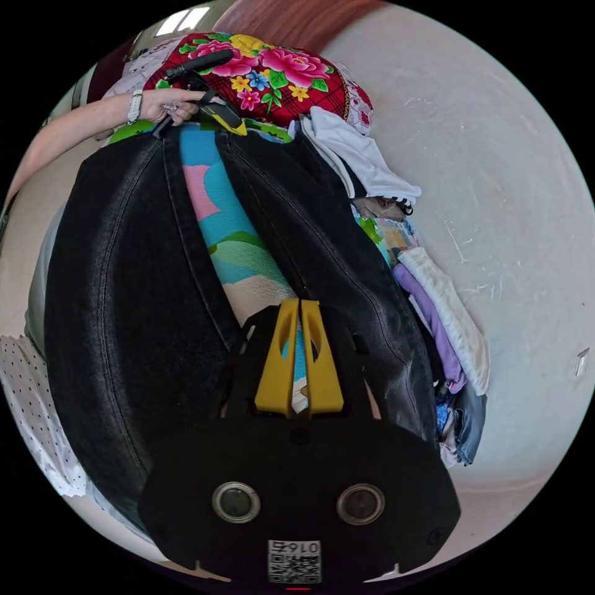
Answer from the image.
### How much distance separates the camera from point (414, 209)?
56.2cm

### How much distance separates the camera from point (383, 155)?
55.8cm

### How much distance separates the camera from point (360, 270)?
33.8cm

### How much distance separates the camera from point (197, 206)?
21.4cm

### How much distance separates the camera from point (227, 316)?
18.6cm

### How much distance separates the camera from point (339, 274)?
30.2cm

